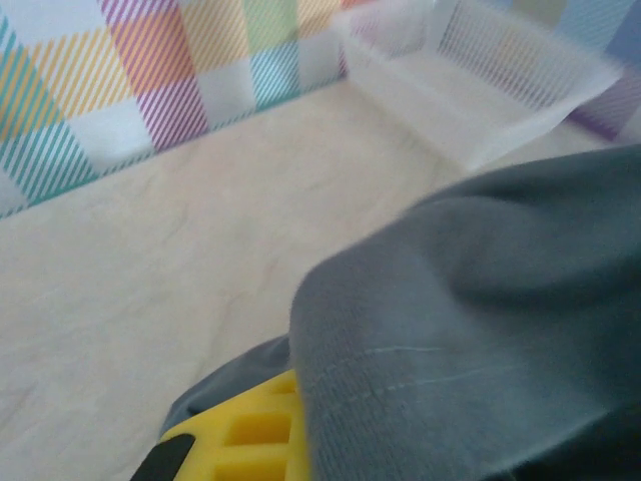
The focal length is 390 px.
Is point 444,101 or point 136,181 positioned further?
point 136,181

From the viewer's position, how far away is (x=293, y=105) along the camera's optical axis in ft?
2.064

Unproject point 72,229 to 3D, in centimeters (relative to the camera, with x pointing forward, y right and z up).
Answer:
(46.9, -29.1, 1.4)

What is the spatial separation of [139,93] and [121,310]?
0.934 ft

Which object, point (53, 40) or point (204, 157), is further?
point (204, 157)

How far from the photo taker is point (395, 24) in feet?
2.198

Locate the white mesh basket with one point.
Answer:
(481, 90)

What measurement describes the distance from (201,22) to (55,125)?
22.1 cm

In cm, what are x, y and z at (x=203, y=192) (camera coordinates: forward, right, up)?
(50.9, -14.4, 6.3)

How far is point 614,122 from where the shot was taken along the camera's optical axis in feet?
2.068

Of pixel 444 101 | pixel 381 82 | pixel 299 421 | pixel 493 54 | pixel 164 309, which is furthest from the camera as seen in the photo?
pixel 493 54

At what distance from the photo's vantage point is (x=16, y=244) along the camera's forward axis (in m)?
0.455

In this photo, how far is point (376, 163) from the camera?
0.549 m

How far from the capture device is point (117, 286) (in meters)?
0.423

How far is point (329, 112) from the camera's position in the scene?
619mm

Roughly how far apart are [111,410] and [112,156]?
0.344 metres

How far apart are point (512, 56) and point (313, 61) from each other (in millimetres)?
320

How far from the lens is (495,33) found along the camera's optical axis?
0.631 m
